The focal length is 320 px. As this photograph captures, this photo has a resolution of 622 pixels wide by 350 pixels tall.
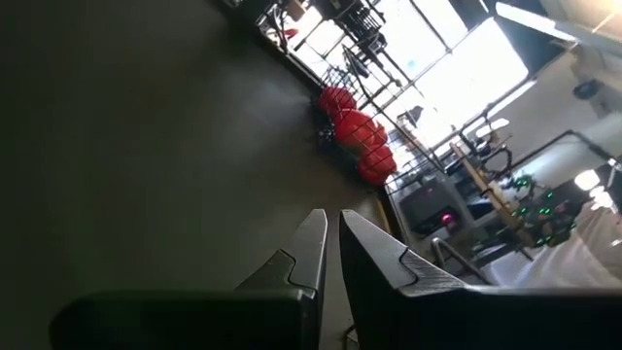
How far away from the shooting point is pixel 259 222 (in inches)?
12.30

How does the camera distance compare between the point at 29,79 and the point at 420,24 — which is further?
the point at 420,24

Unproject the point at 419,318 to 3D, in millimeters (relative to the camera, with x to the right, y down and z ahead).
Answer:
(17, 22, 49)

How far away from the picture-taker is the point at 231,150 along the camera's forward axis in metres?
0.349

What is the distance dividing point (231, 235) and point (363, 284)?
0.707 ft

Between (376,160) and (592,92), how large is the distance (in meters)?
4.179

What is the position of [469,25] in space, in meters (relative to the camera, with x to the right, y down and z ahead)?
(1.851, -1.737, 3.609)

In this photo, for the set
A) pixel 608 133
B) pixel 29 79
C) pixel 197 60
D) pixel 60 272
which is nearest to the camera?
pixel 60 272

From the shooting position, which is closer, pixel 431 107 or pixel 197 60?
pixel 197 60

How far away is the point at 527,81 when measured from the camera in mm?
3691

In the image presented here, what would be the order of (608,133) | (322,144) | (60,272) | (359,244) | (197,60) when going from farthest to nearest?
(608,133) → (322,144) → (197,60) → (60,272) → (359,244)

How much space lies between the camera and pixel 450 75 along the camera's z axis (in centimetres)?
387.7

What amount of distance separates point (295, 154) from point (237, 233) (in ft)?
0.651

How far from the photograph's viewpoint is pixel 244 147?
0.369 metres

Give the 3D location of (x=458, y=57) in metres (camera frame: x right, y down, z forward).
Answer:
(1.788, -1.424, 3.768)

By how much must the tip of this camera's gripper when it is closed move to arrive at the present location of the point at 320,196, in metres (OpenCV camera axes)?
(0.004, 0.010, 0.326)

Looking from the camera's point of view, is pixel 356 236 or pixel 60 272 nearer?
pixel 356 236

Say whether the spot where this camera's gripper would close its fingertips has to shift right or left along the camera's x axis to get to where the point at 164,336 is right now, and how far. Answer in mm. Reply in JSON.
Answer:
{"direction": "left", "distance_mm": 27}

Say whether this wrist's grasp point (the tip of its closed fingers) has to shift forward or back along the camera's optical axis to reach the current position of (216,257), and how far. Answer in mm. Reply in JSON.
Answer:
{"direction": "forward", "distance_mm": 141}

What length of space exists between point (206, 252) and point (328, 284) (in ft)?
0.478

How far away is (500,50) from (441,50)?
26.31 inches

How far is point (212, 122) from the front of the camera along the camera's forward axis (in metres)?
0.353

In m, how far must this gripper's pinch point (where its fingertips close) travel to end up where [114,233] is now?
0.168

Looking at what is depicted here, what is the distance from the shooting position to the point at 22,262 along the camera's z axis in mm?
161

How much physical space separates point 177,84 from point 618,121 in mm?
4504

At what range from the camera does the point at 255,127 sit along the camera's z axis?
416 millimetres

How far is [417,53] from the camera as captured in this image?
3774mm
